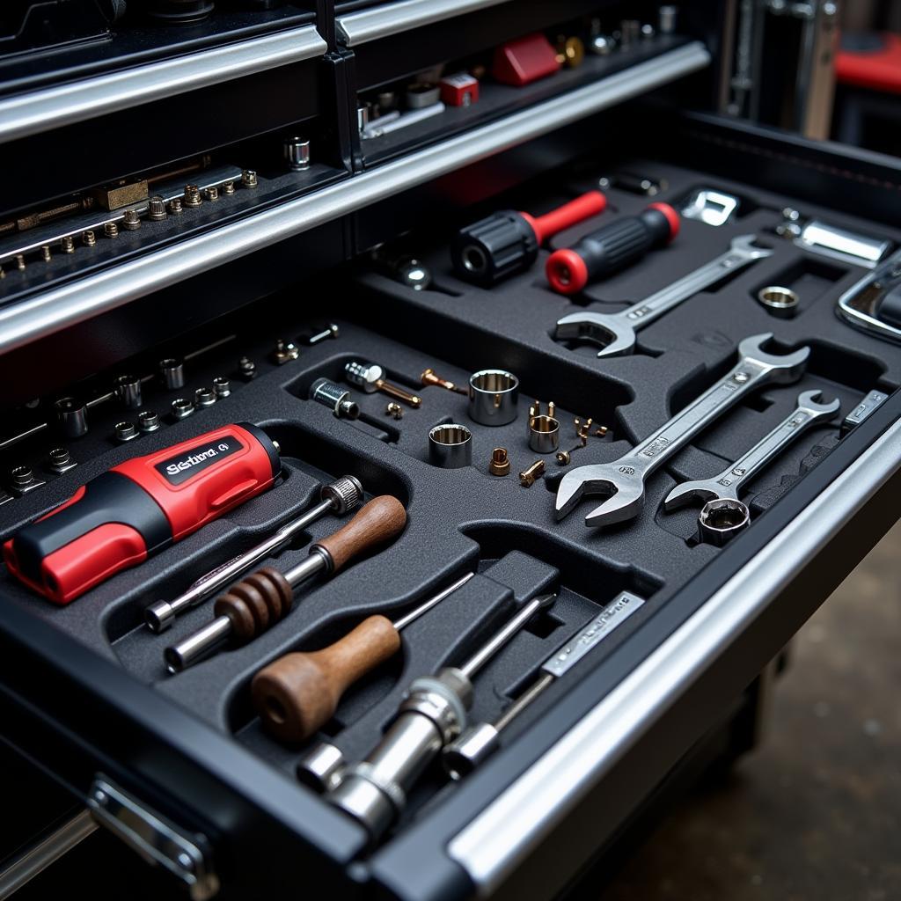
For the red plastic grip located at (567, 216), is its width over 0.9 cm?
yes
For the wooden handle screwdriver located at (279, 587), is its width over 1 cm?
yes
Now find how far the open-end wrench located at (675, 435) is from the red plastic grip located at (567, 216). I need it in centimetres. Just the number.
33
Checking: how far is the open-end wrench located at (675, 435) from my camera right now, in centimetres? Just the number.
123
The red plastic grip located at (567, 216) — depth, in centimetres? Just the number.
150
